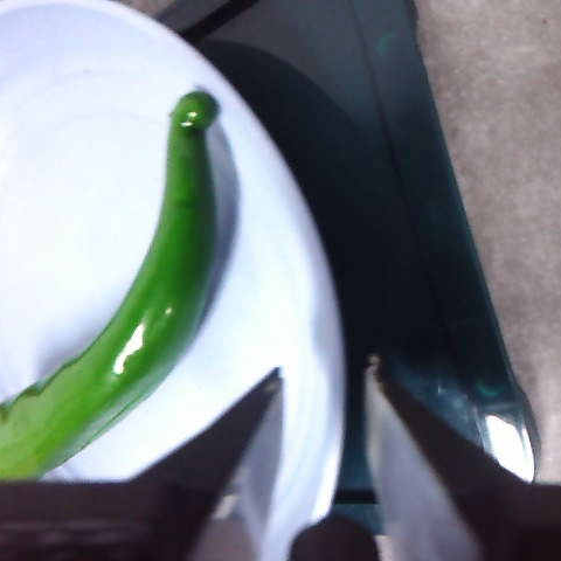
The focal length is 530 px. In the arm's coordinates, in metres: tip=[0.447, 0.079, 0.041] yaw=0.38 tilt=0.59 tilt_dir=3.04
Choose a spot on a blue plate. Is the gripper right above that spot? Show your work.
Blue plate: pixel (36, 175)
Going straight down, the gripper lands at: (325, 380)
Error right in the image ~ -0.120 m
Error up in the image ~ 0.055 m
Image right, in the arm's axes = (cos(yaw), sin(yaw)) = (cos(0.38), sin(0.38)) = (0.929, 0.371)
Image up, in the arm's axes = (-sin(yaw), cos(yaw)) = (-0.371, 0.929)
Move = error right * image right + error up * image up = -0.120 * (0.929, 0.371) + 0.055 * (-0.371, 0.929) = (-0.132, 0.007) m
Goal = tip + move = (0.447, 0.079) + (-0.132, 0.007) = (0.315, 0.086) m
Distance to move = sqrt((-0.132)**2 + 0.007**2) = 0.132 m
Lined up (within 0.02 m)? 0.132 >= 0.02, so no
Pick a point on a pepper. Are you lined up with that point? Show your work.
Pepper: pixel (136, 327)
Going straight down, the gripper lands at: (325, 380)
Error right in the image ~ -0.054 m
Error up in the image ~ 0.010 m
Image right, in the arm's axes = (cos(yaw), sin(yaw)) = (cos(0.38), sin(0.38)) = (0.929, 0.371)
Image up, in the arm's axes = (-sin(yaw), cos(yaw)) = (-0.371, 0.929)
Move = error right * image right + error up * image up = -0.054 * (0.929, 0.371) + 0.010 * (-0.371, 0.929) = (-0.054, -0.011) m
Goal = tip + move = (0.447, 0.079) + (-0.054, -0.011) = (0.393, 0.068) m
Distance to move = sqrt((-0.054)**2 + (-0.011)**2) = 0.055 m
Lined up (within 0.02 m)? 0.055 >= 0.02, so no
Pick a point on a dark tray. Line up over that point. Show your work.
Dark tray: pixel (410, 233)
Going straight down, the gripper lands at: (325, 380)
Error right in the image ~ 0.015 m
Error up in the image ~ 0.038 m
Image right, in the arm's axes = (cos(yaw), sin(yaw)) = (cos(0.38), sin(0.38)) = (0.929, 0.371)
Image up, in the arm's axes = (-sin(yaw), cos(yaw)) = (-0.371, 0.929)
Move = error right * image right + error up * image up = 0.015 * (0.929, 0.371) + 0.038 * (-0.371, 0.929) = (0.000, 0.041) m
Goal = tip + move = (0.447, 0.079) + (0.000, 0.041) = (0.447, 0.120) m
Distance to move = sqrt(0.000**2 + 0.041**2) = 0.041 m
Lined up before moving (within 0.02 m)? 0.041 >= 0.02, so no
